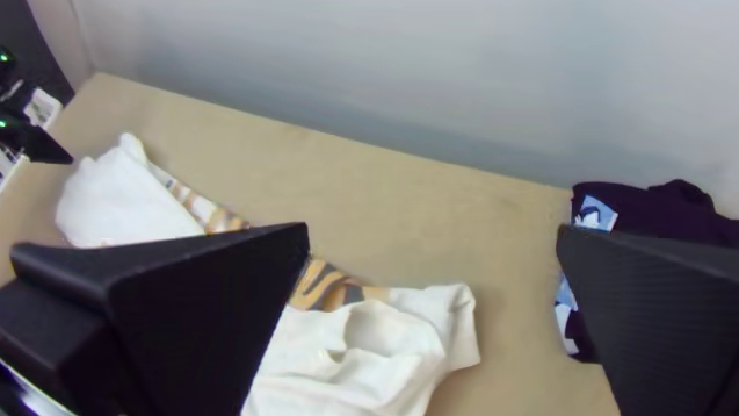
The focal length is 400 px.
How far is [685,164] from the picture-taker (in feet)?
1.562

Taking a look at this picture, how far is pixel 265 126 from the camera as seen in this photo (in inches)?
22.54

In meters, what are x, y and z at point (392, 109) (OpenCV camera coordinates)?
(0.037, -0.160, 0.641)

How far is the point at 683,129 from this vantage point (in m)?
0.430

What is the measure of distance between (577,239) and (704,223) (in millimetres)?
393

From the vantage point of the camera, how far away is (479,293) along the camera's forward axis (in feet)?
1.335

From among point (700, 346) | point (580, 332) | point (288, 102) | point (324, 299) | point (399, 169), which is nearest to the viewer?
point (700, 346)

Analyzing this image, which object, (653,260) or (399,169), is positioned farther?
(399,169)

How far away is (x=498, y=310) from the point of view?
394mm

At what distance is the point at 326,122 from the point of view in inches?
29.12

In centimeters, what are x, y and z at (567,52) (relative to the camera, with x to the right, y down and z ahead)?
(24.6, -18.9, 42.5)

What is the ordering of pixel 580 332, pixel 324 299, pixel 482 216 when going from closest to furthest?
pixel 580 332
pixel 324 299
pixel 482 216

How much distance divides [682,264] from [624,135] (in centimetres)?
55.3

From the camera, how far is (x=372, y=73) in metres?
0.592

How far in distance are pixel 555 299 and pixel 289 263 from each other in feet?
1.214

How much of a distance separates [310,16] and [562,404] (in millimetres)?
600

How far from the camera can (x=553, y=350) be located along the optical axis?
36.1 cm

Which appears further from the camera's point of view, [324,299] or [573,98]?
[573,98]

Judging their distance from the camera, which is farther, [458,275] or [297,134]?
[297,134]

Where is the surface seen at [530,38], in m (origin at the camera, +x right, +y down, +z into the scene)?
(0.198, -0.207, 0.432)

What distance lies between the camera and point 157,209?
484 millimetres

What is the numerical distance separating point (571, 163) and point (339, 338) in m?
0.457

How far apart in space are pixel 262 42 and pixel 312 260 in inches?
15.94
